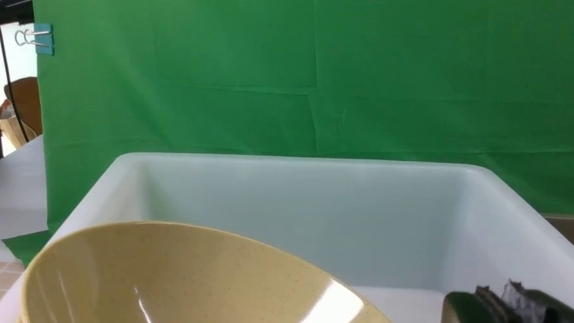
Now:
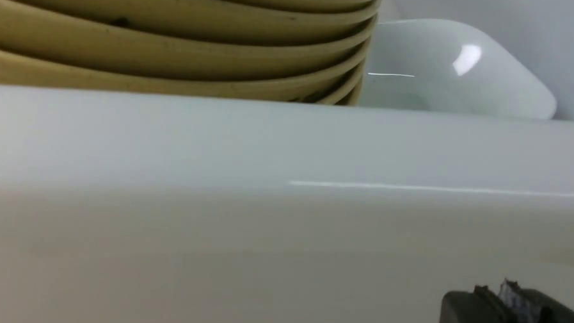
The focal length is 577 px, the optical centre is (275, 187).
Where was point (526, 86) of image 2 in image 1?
out of view
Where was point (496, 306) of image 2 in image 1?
on the gripper
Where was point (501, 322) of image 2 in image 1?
on the gripper
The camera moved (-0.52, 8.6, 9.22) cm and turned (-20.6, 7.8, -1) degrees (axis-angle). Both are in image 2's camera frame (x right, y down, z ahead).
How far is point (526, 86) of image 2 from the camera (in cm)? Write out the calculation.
In image 1: out of view, so can't triangulate
Estimated depth: about 33.5 cm
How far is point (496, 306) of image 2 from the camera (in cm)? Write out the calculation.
In image 1: it moves with the camera, so can't triangulate
Estimated depth: about 10.7 cm
